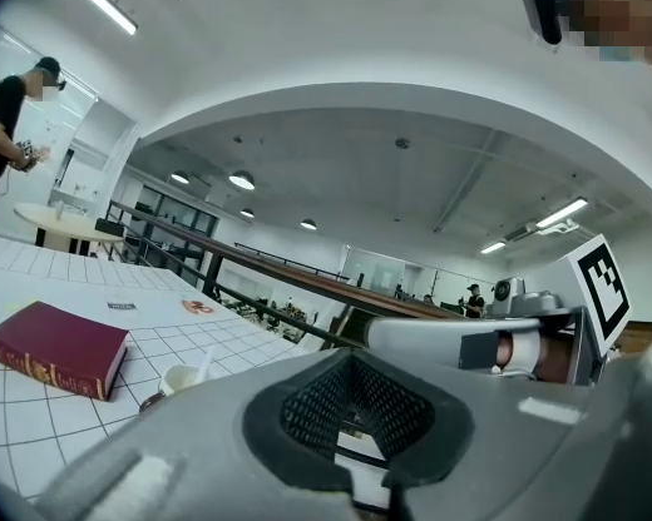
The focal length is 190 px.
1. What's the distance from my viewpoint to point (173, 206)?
190.7 inches
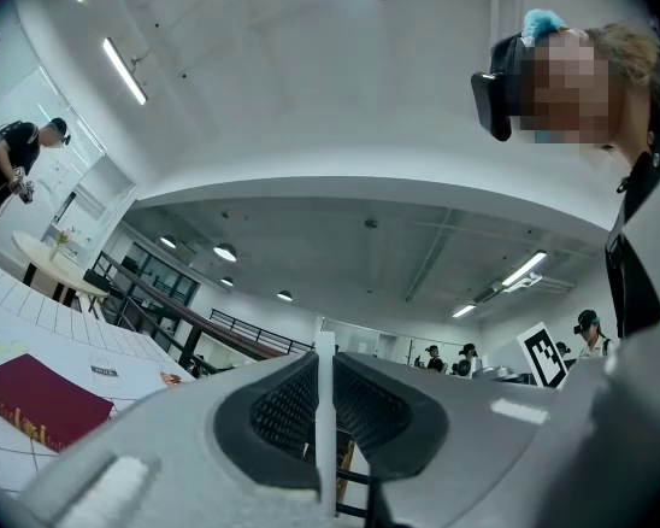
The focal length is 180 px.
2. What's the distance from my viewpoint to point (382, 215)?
119.2 inches
